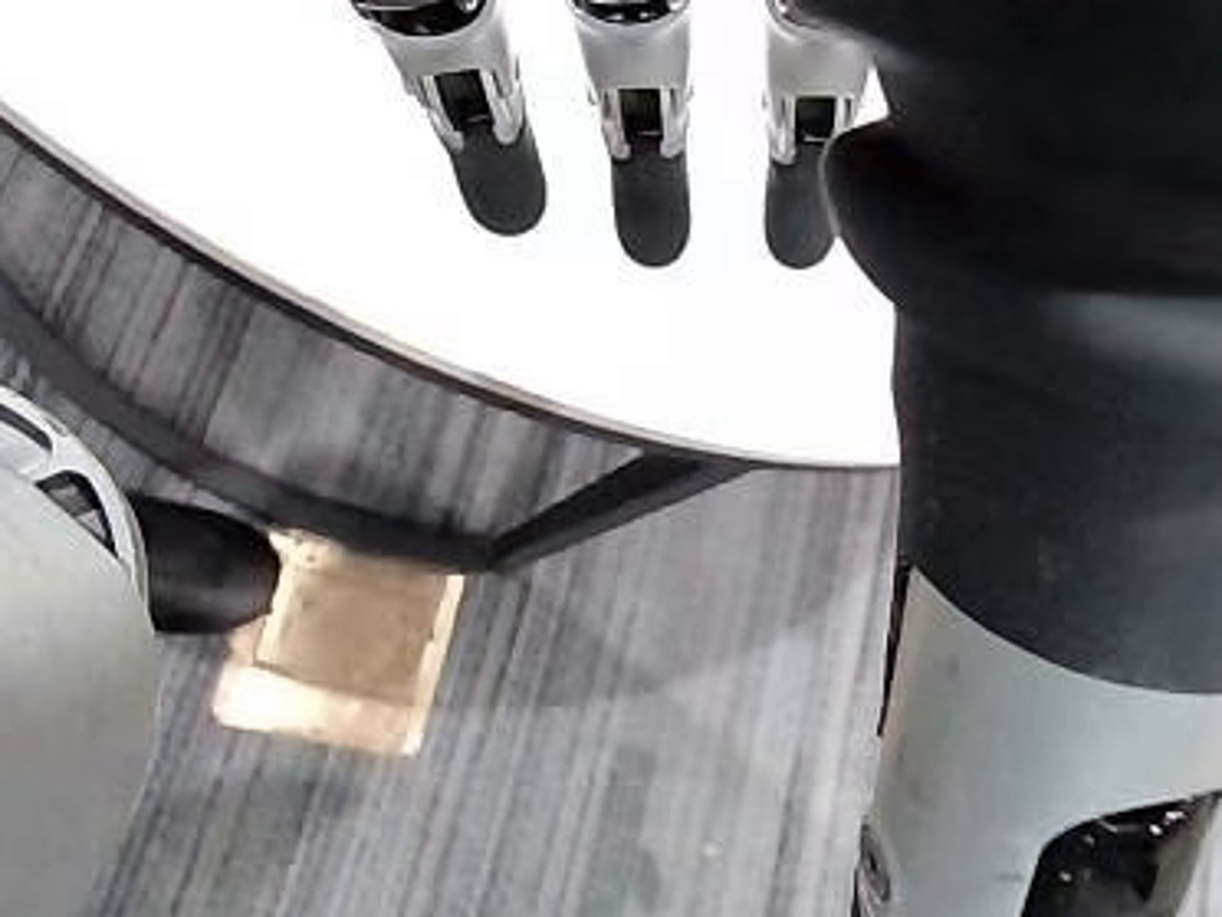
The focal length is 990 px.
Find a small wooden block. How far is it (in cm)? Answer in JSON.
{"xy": [339, 665], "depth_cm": 60.7}
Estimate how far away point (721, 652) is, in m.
0.722
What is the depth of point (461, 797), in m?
0.626
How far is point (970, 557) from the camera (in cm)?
7.4
